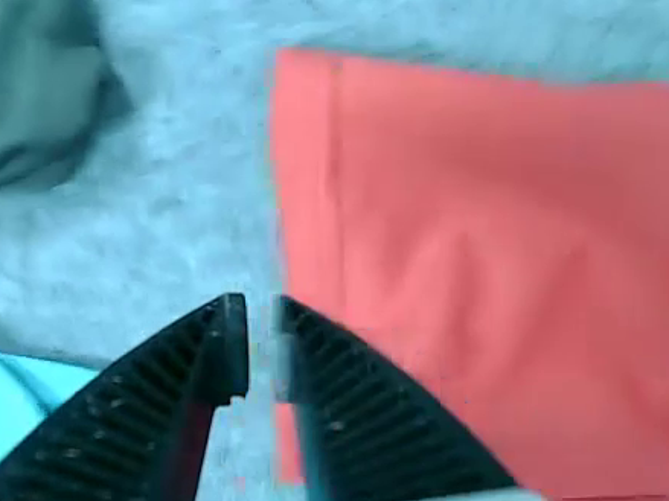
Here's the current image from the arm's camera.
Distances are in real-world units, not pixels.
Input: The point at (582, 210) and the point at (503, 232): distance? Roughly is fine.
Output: Approximately 26 mm.
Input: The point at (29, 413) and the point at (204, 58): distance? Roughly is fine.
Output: Approximately 124 mm.
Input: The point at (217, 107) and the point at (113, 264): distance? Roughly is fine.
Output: Approximately 61 mm.
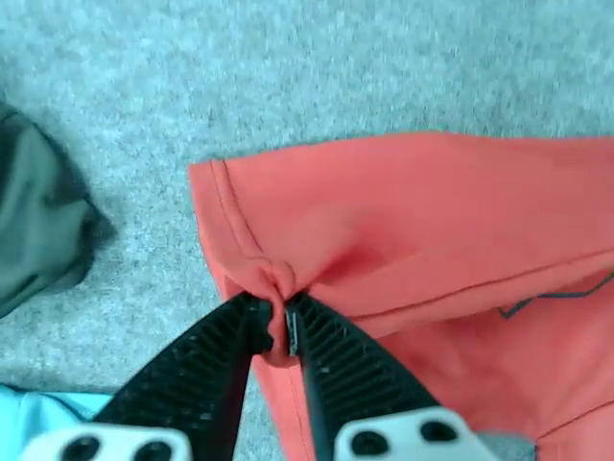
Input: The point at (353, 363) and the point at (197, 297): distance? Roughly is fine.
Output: Approximately 148 mm.
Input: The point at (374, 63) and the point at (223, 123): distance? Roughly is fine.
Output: Approximately 85 mm.
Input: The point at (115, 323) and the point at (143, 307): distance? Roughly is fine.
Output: Approximately 16 mm.
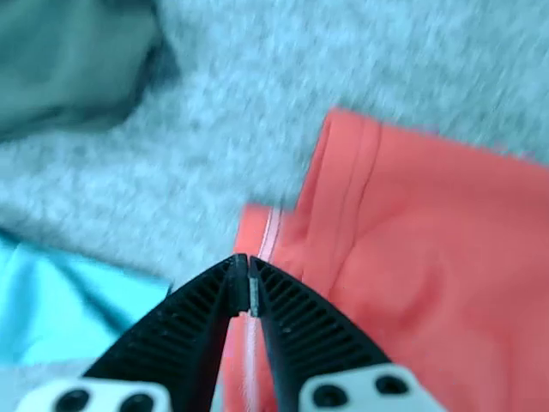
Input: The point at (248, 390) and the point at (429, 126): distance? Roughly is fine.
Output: Approximately 142 mm.
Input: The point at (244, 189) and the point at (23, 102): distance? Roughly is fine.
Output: Approximately 78 mm.
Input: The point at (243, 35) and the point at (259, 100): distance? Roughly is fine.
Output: Approximately 23 mm.
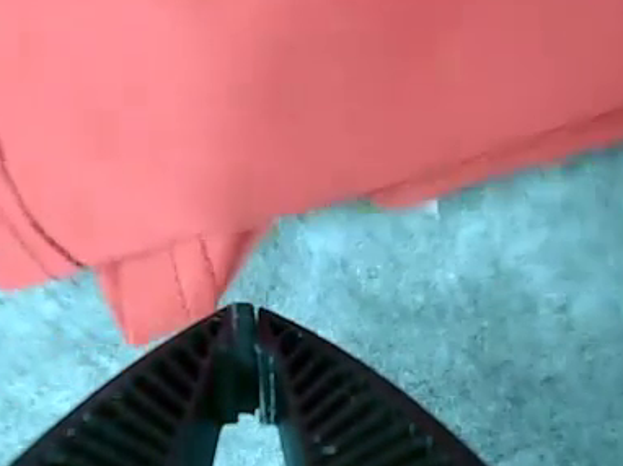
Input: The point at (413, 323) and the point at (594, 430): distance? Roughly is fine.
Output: Approximately 52 mm.
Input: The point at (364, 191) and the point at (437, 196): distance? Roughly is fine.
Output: Approximately 16 mm.
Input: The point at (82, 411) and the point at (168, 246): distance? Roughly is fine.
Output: Approximately 53 mm.
